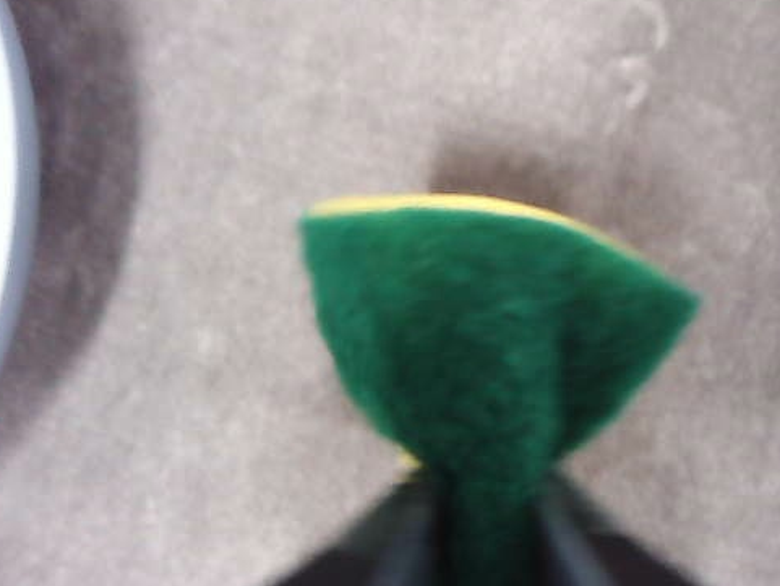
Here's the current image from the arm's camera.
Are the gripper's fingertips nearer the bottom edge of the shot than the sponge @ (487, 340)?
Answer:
yes
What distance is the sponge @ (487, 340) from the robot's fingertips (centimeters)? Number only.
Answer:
3
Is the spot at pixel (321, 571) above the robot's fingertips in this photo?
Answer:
no
